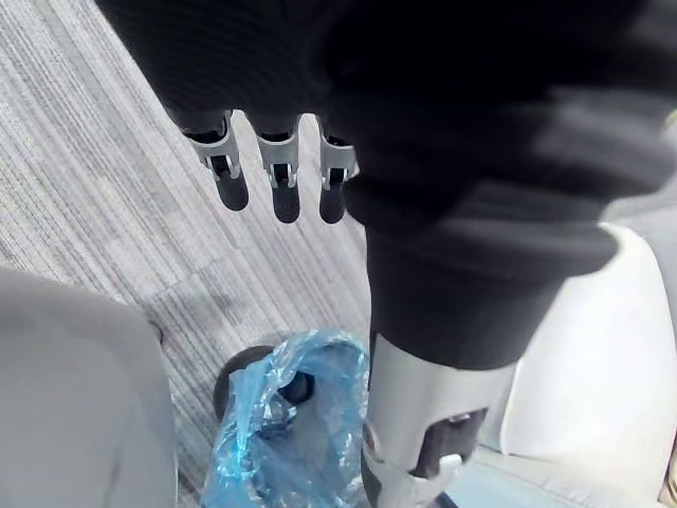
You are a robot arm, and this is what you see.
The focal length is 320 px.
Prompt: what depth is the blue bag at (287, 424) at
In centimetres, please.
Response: 56.5 centimeters

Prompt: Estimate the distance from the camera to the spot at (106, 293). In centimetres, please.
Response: 49.5 centimeters

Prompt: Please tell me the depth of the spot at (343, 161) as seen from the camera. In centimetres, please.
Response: 12.5 centimeters

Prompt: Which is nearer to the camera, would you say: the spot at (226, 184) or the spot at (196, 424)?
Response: the spot at (226, 184)

